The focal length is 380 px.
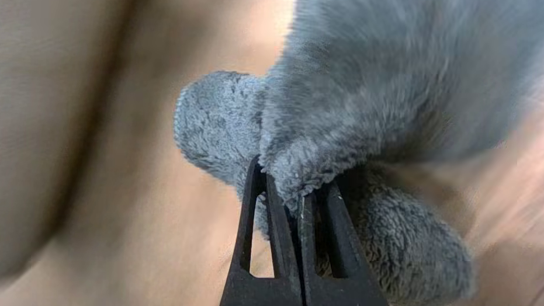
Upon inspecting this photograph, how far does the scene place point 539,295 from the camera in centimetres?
19.5

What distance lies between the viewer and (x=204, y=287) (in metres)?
0.337

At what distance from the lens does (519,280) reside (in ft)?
0.650

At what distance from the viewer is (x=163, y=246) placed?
1.157ft

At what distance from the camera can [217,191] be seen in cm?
30.5

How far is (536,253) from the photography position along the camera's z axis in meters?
0.192

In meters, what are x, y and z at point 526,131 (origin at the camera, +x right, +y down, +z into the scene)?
(0.125, -0.010, 0.187)

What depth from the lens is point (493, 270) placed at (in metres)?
0.204

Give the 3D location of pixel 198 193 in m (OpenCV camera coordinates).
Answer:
(-0.063, 0.036, 0.316)

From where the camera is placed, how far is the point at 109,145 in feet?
1.133

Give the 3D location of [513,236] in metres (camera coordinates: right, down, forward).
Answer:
(0.126, 0.044, 0.197)

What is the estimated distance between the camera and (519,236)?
0.195 meters
